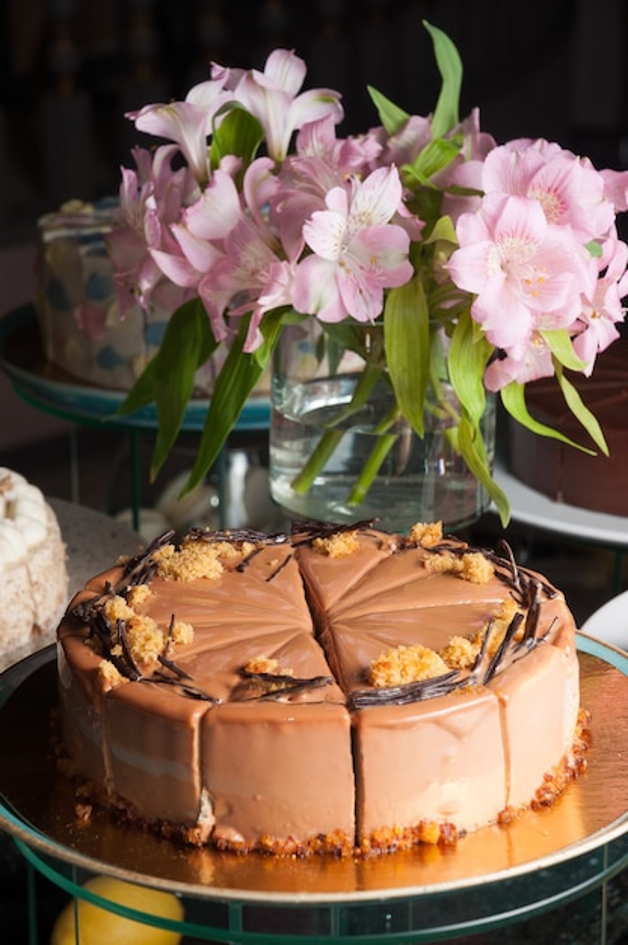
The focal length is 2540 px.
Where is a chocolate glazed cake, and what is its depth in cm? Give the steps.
Pixel: (322, 690)
Edges: (59, 686), (575, 690)
Apparent span = sqrt((575 - 59)^2 + (690 - 686)^2) = 516 px
True span ≈ 23.3 cm
Depth = focal length * true span / apparent span = 2540 * 23.3 / 516 = 114.7 cm
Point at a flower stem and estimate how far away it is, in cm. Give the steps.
Pixel: (337, 430)
Edges: (296, 492), (378, 366)
Apparent span = sqrt((378 - 296)^2 + (492 - 366)^2) = 150 px
True span ≈ 8.5 cm
Depth = focal length * true span / apparent span = 2540 * 8.5 / 150 = 143.9 cm
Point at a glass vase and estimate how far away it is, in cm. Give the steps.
Pixel: (364, 441)
Edges: (272, 378), (477, 517)
Apparent span = sqrt((477 - 272)^2 + (517 - 378)^2) = 248 px
True span ≈ 14.1 cm
Depth = focal length * true span / apparent span = 2540 * 14.1 / 248 = 144.4 cm
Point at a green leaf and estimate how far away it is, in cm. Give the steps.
Pixel: (233, 393)
Edges: (184, 494), (270, 313)
Apparent span = sqrt((270 - 184)^2 + (494 - 313)^2) = 200 px
True span ≈ 10.9 cm
Depth = focal length * true span / apparent span = 2540 * 10.9 / 200 = 138.4 cm
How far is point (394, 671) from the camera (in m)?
1.131
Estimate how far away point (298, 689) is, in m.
1.128
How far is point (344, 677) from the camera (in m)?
1.143
